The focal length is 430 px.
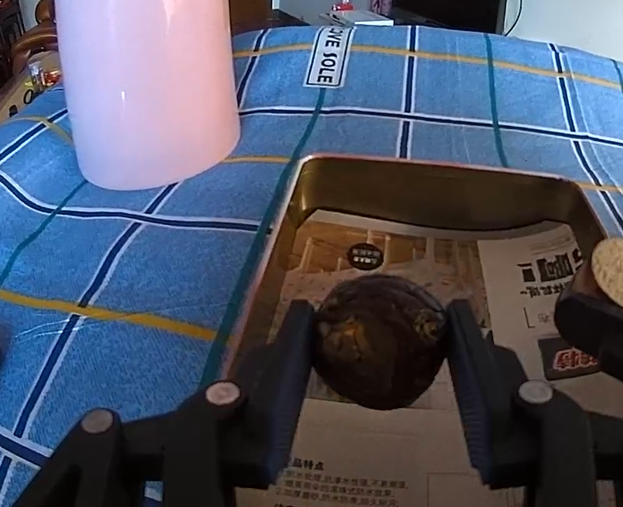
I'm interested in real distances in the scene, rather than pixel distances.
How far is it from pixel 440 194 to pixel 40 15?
12.864 feet

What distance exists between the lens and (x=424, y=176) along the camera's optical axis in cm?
21.2

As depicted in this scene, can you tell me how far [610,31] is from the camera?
1.046 metres

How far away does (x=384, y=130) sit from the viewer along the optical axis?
1.086 feet

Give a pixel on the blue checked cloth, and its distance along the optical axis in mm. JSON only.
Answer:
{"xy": [40, 257], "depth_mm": 226}

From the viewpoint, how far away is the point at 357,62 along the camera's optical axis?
36.9 cm

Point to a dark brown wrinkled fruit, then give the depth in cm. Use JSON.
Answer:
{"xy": [379, 341], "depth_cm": 10.4}

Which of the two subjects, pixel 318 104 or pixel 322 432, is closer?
pixel 322 432

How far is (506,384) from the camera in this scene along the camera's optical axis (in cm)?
8.0

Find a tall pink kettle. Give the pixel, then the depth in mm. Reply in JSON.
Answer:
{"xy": [145, 24], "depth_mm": 219}

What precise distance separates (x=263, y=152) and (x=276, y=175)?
3.6cm

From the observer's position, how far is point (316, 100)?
1.179ft

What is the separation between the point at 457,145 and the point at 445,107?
0.171 ft

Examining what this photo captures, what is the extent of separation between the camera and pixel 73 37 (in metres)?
0.217

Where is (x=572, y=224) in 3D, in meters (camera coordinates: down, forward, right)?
(-0.013, 0.199, 0.139)

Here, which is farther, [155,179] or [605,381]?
[155,179]

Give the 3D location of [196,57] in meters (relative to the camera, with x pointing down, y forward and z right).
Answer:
(-0.125, 0.255, -0.080)

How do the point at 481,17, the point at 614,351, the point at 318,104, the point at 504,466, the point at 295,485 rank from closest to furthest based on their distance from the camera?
the point at 504,466, the point at 614,351, the point at 295,485, the point at 318,104, the point at 481,17

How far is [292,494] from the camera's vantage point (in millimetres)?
134

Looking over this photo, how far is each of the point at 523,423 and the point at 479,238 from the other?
0.570 feet

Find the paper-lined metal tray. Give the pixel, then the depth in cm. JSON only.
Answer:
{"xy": [432, 179], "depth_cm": 21.2}
